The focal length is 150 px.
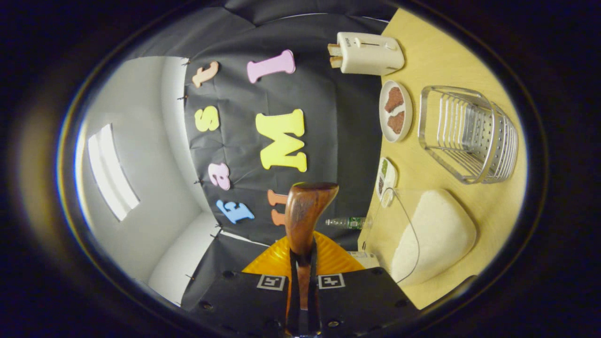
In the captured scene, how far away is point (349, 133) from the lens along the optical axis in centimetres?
65.9

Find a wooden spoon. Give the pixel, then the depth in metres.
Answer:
(306, 211), 0.092 metres

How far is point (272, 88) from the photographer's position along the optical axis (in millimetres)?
650

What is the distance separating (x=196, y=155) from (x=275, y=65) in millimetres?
1009

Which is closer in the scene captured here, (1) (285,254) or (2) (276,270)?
(2) (276,270)

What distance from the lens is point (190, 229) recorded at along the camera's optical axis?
1.520 metres

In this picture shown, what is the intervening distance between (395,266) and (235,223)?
1.281m

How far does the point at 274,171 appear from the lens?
89.2 centimetres

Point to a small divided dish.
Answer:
[386, 176]

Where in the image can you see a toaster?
[368, 54]

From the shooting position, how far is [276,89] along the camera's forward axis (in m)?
0.648

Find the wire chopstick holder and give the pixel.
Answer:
[469, 136]

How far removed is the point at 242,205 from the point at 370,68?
1208 mm

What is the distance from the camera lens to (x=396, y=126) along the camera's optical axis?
1.318ft

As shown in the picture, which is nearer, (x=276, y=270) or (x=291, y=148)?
(x=276, y=270)

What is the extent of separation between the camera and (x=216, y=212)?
1.244 metres

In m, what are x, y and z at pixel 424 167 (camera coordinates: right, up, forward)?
(0.314, 0.015, 0.290)

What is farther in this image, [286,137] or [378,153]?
[286,137]

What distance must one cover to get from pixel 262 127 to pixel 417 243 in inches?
34.84

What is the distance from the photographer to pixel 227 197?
1108 millimetres

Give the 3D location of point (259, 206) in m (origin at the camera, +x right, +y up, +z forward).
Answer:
(-0.306, -0.279, 1.033)
